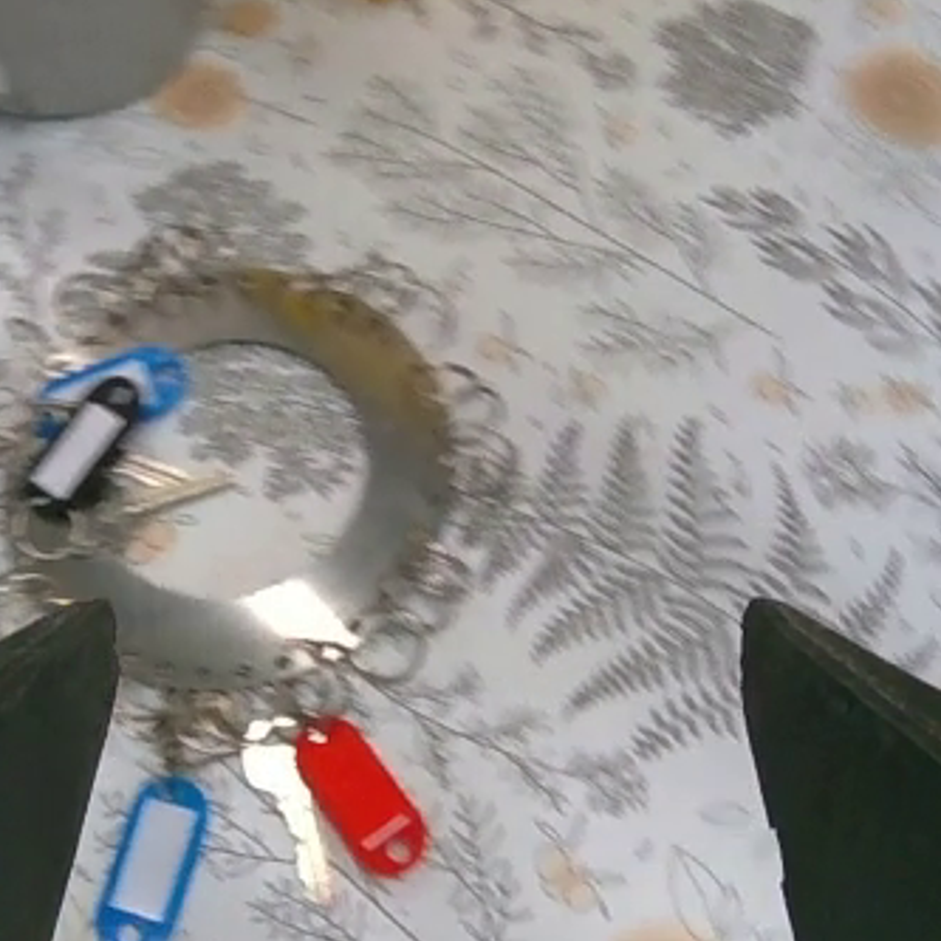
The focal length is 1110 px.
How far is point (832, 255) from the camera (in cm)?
36.8
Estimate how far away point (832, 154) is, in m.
0.38
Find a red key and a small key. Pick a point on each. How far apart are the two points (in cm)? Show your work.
Red key: at (348, 781), depth ≈ 30.4 cm
Small key: at (272, 770), depth ≈ 31.2 cm
Gap across the image ≈ 2.2 cm
Depth gap = 31.2 - 30.4 = 0.8 cm
Distance = sqrt(gap across the image^2 + depth gap^2) = sqrt(2.2^2 + 0.8^2) = 2.3 cm
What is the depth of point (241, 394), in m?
0.35
